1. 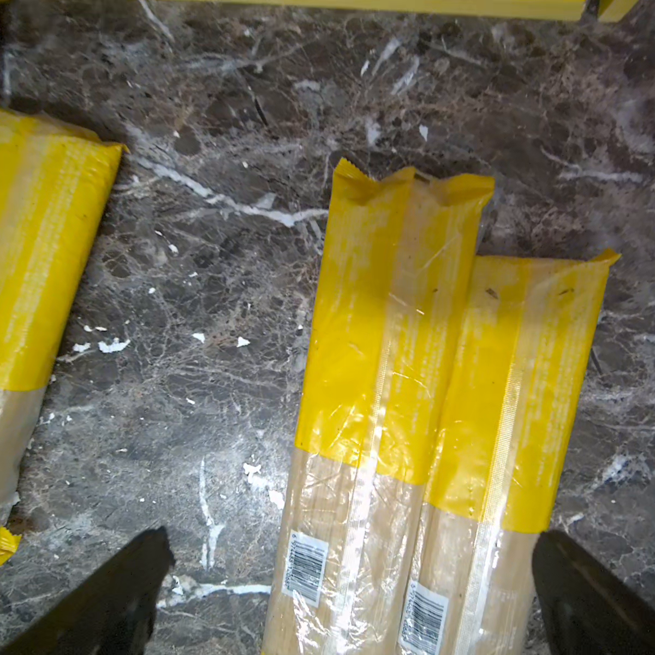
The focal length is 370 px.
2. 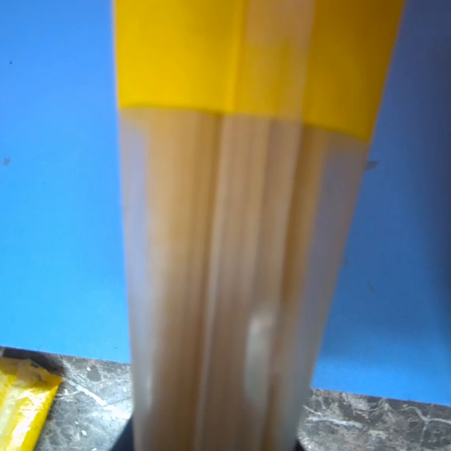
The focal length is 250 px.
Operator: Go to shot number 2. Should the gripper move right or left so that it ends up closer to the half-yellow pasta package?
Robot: left
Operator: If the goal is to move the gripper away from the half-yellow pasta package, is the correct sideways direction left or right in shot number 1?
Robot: right
